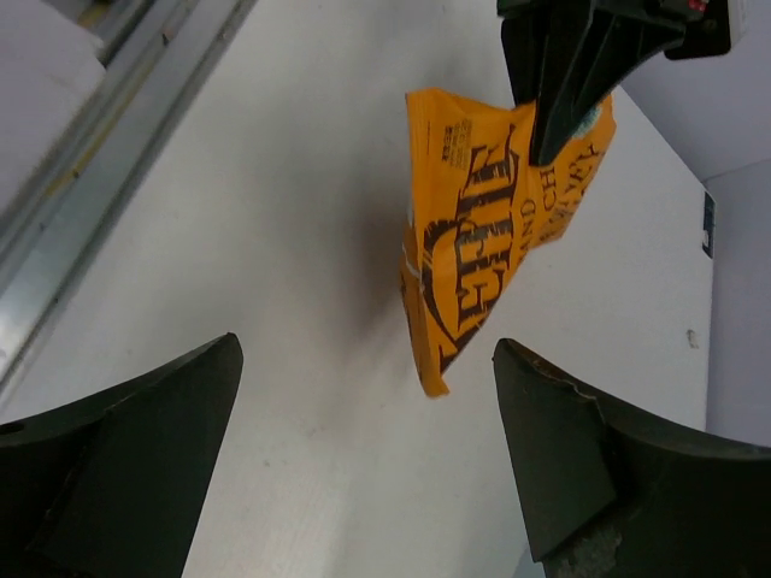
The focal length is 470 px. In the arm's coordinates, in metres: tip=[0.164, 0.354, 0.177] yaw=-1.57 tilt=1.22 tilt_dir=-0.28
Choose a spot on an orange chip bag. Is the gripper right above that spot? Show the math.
Orange chip bag: pixel (486, 207)
Going straight down, the gripper lands at: (211, 375)
Gap right in the image ≈ 0.091 m
Gap up in the image ≈ 0.082 m
Image right, in the arm's axes = (cos(yaw), sin(yaw)) = (cos(-1.57), sin(-1.57)) = (0.001, -1.000)
Image up, in the arm's axes = (-sin(yaw), cos(yaw)) = (1.000, 0.001)
Move = gap right * image right + gap up * image up = 0.091 * (0.001, -1.000) + 0.082 * (1.000, 0.001) = (0.082, -0.091) m
New position = tip + move = (0.164, 0.354) + (0.082, -0.091) = (0.246, 0.263) m
Distance to move = sqrt(0.082^2 + (-0.091)^2) = 0.122 m
Lined up (within 0.02 m)? 0.122 >= 0.02, so no
